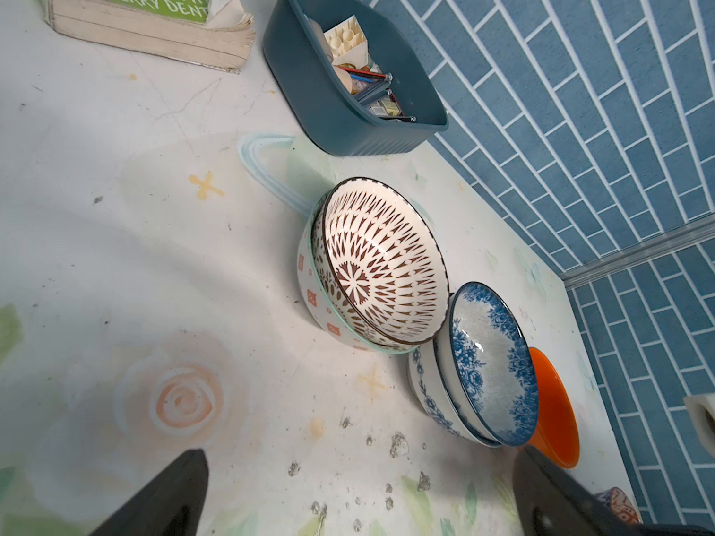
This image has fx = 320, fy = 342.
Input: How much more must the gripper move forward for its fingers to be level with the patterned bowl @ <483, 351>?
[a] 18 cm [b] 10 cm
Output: a
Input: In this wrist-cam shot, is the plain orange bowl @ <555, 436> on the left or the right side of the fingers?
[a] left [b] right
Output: b
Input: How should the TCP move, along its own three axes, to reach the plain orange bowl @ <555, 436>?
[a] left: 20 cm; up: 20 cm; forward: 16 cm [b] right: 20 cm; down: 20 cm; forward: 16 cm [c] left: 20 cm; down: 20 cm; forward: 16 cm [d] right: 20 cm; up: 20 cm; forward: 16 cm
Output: b
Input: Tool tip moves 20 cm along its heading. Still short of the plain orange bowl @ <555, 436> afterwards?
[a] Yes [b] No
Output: b
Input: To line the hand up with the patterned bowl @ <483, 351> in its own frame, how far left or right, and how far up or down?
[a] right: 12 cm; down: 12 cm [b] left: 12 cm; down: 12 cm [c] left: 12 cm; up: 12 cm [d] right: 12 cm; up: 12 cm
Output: a
